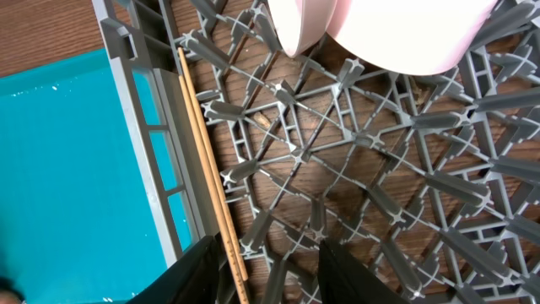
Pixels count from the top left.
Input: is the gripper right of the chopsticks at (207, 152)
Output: Yes
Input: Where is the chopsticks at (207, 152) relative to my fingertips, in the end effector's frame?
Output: 6.0 cm to the left, 4.2 cm down, 17.0 cm forward
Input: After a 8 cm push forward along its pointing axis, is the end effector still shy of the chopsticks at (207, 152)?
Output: Yes
